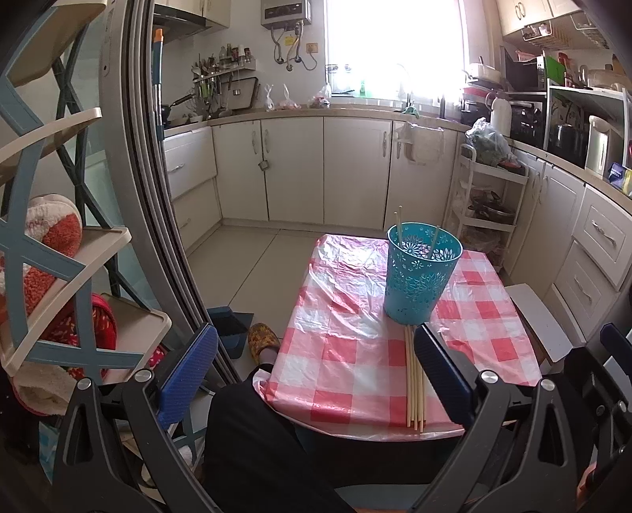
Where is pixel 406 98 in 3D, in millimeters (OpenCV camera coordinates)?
(673, -1156, 1409)

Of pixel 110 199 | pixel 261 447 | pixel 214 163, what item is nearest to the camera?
pixel 261 447

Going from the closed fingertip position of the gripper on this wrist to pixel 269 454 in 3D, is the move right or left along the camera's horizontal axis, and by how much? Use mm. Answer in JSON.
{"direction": "left", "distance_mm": 56}

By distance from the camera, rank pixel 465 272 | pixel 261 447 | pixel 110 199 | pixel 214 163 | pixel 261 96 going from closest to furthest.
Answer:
pixel 261 447
pixel 110 199
pixel 465 272
pixel 214 163
pixel 261 96

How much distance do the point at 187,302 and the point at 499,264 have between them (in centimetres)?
148.2

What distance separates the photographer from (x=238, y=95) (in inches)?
58.57

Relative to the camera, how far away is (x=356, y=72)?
4.599ft

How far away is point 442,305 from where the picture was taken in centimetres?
45.5

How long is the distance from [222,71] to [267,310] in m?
1.761

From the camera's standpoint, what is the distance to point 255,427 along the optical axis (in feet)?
0.841

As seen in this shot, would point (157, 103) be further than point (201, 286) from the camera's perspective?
No

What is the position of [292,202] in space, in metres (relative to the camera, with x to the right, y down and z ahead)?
(-0.134, -0.337, 1.480)

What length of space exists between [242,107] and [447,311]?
1.824 metres

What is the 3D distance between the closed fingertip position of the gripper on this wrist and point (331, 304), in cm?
34.9

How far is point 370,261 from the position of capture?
592mm

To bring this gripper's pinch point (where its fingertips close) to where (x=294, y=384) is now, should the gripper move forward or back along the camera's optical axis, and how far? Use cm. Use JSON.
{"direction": "forward", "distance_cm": 19.2}

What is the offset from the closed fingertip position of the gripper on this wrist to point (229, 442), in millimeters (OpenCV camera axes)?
(-109, 206, 100)

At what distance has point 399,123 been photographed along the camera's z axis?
1.073 m

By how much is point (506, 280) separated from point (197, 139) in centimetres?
193.2

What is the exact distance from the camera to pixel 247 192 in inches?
59.10

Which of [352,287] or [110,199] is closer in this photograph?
[110,199]

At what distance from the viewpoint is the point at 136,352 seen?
0.263 meters

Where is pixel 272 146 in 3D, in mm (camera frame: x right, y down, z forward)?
(-242, -640, 1293)

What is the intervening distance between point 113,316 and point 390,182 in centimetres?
133.4

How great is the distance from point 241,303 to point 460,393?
3.573 ft

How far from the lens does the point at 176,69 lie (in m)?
1.304
